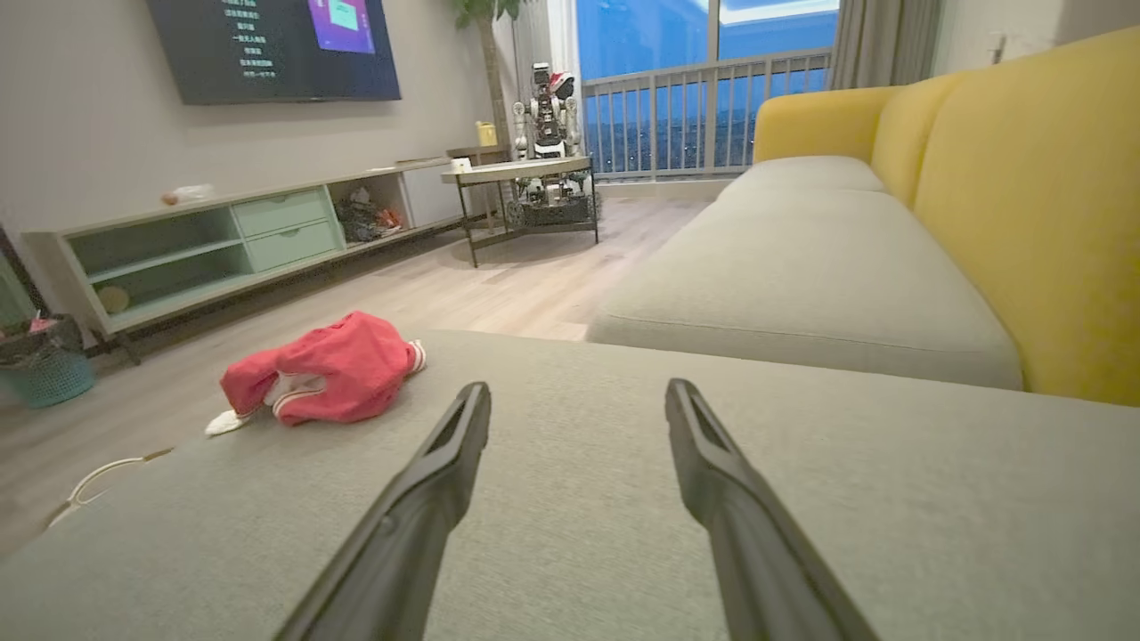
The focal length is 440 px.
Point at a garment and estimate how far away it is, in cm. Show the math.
Location: (330, 377)
Edge pixels: (294, 342), (327, 420)
Size in the image = sqrt((327 - 294)^2 + (420 - 342)^2) = 85 px
Physical size: about 7.2 cm
Distance = focal length * physical size / size in the image = 440 * 7.2 / 85 = 37.3 cm
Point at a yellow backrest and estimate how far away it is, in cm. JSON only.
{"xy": [1027, 201], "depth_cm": 55.0}
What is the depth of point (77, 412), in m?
1.25
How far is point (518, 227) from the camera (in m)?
2.76
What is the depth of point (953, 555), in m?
0.21
